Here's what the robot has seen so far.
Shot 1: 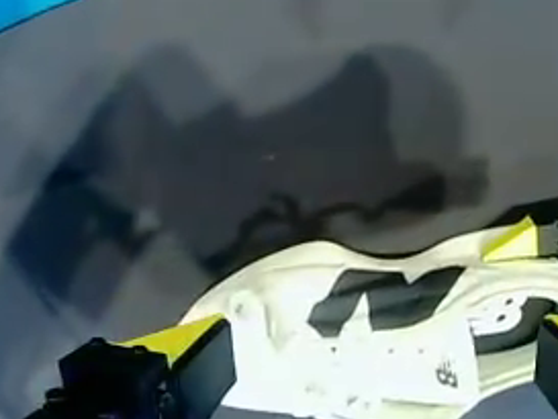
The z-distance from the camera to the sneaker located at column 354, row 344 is 9 inches.
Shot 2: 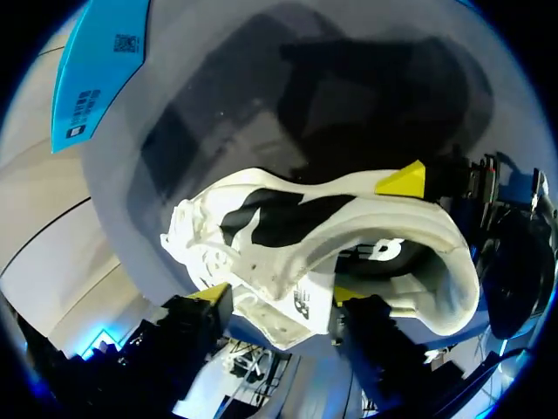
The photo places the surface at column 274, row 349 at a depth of 14 inches.
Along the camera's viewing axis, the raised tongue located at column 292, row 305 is 4 inches out.
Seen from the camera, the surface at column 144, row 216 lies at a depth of 11 inches.
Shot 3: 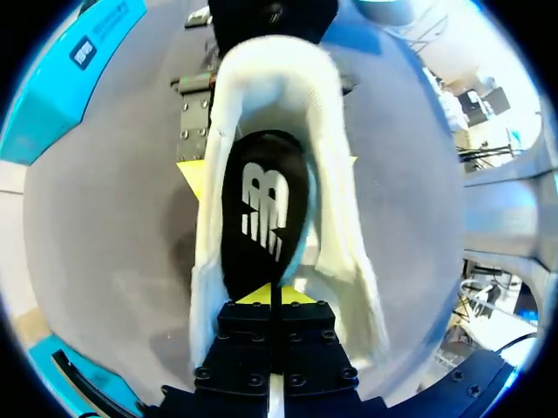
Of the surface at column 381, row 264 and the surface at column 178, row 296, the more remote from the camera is the surface at column 381, row 264.
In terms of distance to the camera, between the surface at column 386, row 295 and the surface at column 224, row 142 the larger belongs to the surface at column 386, row 295.
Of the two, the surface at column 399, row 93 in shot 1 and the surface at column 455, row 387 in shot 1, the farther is the surface at column 399, row 93 in shot 1.
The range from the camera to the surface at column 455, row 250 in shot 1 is 11 inches.
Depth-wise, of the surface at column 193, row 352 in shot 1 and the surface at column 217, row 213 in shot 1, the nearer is the surface at column 193, row 352 in shot 1.
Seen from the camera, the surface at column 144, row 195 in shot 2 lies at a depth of 10 inches.
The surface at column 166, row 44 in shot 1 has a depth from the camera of 11 inches.
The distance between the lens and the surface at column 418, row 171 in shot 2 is 3 inches.
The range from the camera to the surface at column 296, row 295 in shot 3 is 4 inches.
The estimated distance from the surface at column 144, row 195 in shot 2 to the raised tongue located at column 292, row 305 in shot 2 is 12 inches.
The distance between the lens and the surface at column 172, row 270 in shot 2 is 14 inches.
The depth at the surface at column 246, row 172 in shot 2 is 7 inches.
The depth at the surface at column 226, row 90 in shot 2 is 6 inches.
